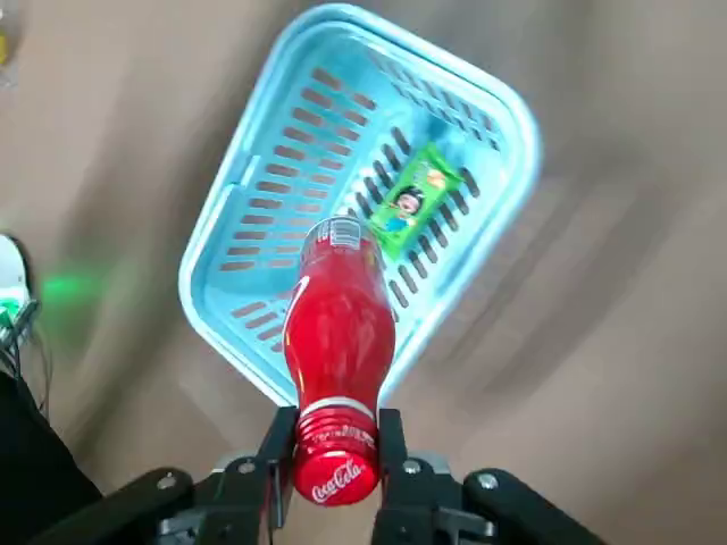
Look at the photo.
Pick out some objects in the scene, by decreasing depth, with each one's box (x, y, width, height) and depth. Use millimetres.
green snack packet: [369, 143, 93, 116], 473 mm
light blue plastic basket: [179, 5, 361, 399], 438 mm

